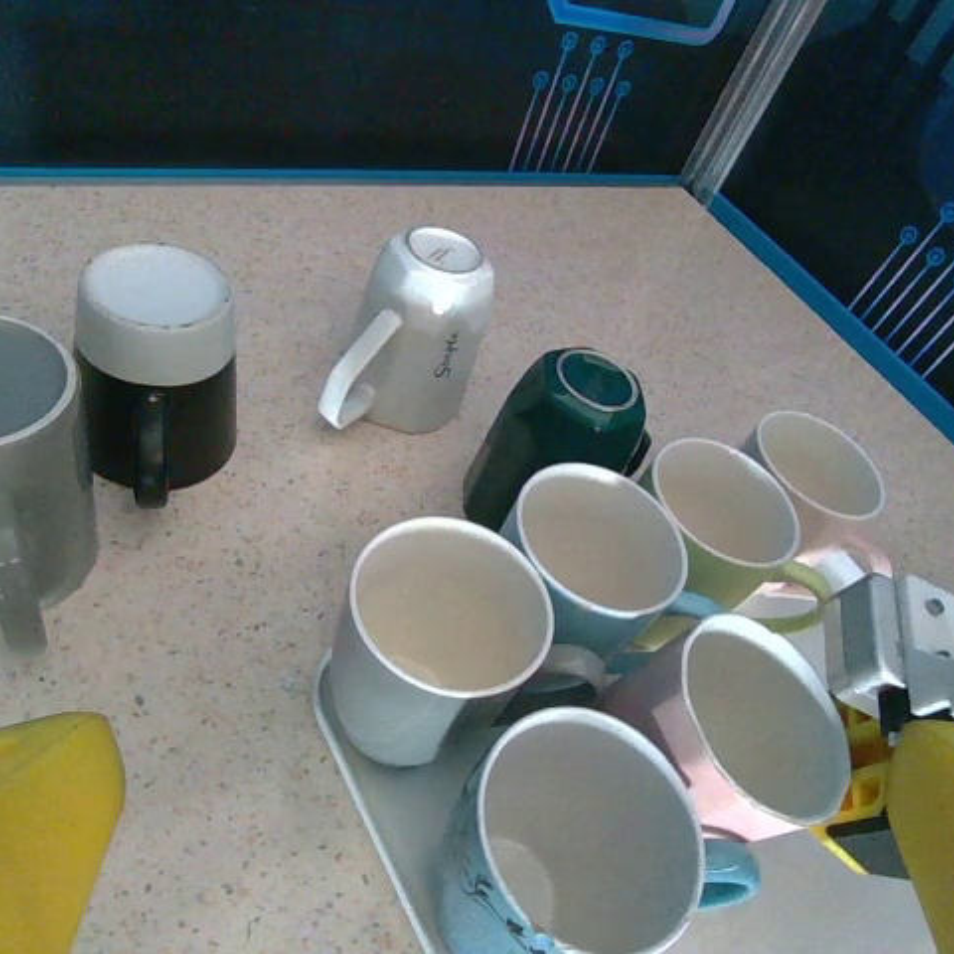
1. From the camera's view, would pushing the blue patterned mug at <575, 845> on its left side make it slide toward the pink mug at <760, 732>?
yes
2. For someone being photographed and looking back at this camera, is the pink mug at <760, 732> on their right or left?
left
